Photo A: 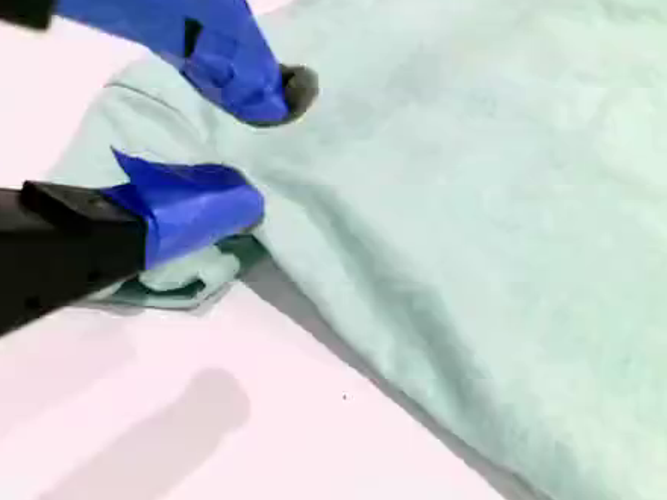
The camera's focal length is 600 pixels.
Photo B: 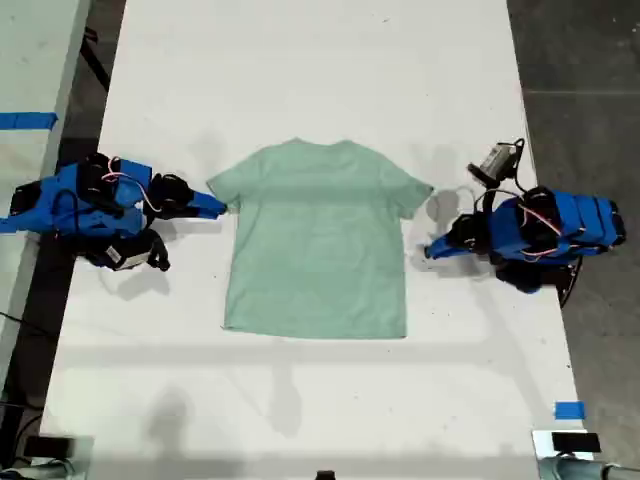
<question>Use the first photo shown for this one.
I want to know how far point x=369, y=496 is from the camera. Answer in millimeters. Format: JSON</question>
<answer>{"result_mm": 107}</answer>
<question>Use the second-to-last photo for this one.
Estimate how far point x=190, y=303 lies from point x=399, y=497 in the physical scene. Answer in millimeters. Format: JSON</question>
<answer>{"result_mm": 63}</answer>
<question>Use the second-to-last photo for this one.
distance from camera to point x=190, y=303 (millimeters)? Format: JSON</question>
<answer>{"result_mm": 139}</answer>
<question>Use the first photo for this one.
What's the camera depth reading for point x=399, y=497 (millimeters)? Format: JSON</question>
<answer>{"result_mm": 107}</answer>
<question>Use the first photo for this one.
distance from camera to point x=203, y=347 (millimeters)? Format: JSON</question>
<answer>{"result_mm": 131}</answer>
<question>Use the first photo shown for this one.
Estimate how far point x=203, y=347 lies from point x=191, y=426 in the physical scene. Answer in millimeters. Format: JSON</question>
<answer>{"result_mm": 20}</answer>
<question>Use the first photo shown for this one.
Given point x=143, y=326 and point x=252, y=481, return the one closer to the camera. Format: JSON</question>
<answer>{"result": "point x=252, y=481"}</answer>
